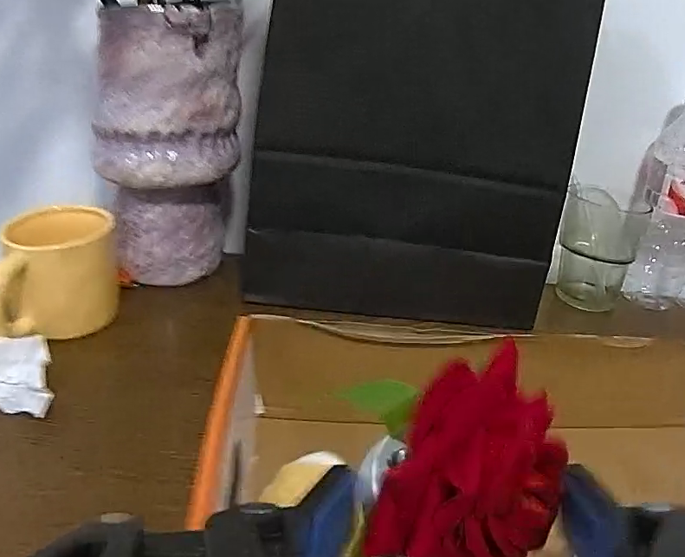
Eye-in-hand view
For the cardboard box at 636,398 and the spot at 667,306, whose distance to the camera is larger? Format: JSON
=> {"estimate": "spot at 667,306"}
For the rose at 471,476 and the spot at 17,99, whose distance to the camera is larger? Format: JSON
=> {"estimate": "spot at 17,99"}
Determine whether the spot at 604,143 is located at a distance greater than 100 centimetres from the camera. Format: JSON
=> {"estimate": false}
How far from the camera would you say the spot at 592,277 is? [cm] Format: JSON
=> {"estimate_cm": 59.0}
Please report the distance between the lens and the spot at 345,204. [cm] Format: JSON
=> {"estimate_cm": 52.0}
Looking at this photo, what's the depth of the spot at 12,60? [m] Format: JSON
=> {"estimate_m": 0.600}
